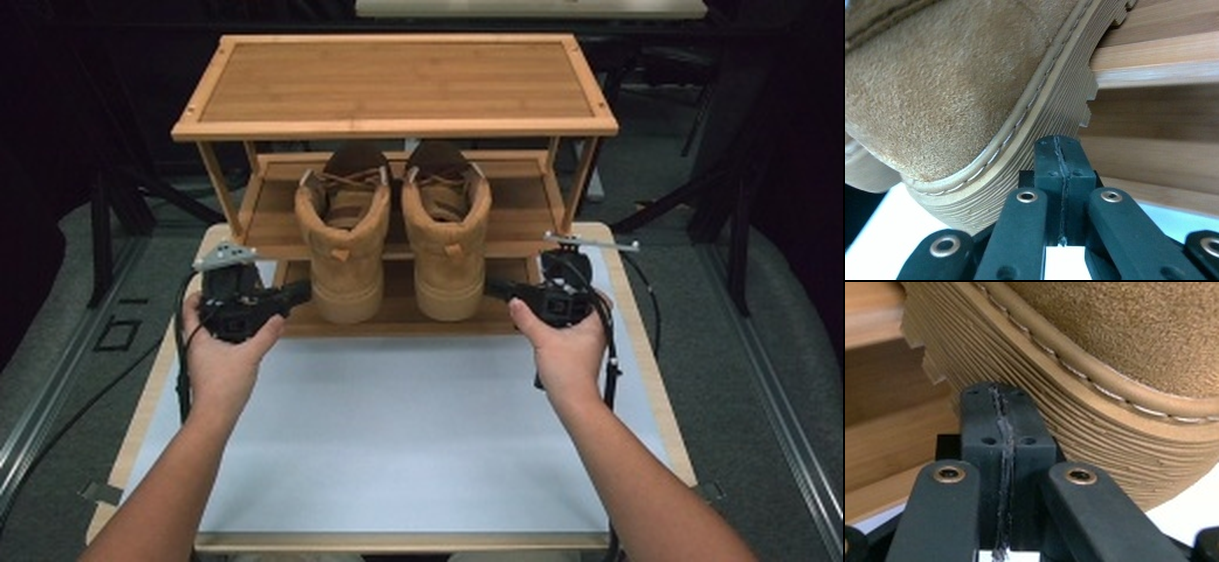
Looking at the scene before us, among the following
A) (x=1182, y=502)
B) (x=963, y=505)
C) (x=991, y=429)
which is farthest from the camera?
(x=1182, y=502)

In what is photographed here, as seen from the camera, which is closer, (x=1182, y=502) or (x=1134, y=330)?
(x=1134, y=330)

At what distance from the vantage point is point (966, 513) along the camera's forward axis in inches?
2.45

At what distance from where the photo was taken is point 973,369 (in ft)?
0.411

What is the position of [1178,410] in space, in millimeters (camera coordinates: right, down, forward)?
(44, -4, 128)

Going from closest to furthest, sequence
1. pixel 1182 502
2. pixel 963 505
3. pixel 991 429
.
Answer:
1. pixel 963 505
2. pixel 991 429
3. pixel 1182 502

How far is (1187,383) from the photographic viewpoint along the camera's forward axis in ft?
0.410

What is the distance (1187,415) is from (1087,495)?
0.070 meters

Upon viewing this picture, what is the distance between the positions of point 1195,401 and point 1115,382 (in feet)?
0.086

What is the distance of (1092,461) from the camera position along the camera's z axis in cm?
11.2

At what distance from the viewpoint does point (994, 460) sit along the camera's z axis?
82 millimetres

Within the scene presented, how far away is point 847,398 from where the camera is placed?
318 mm

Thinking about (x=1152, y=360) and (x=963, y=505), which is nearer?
(x=963, y=505)

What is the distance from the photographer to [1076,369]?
0.108 meters

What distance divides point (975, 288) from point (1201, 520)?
1.126 ft

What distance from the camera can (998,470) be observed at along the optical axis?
0.084 metres

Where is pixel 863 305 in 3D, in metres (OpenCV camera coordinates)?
(-0.059, -0.041, 0.125)

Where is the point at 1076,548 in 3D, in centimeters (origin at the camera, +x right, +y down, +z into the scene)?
(0.7, 2.1, 6.6)

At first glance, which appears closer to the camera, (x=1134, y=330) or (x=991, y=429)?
(x=991, y=429)

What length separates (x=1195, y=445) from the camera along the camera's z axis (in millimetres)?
132

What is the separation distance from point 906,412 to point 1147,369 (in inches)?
10.14
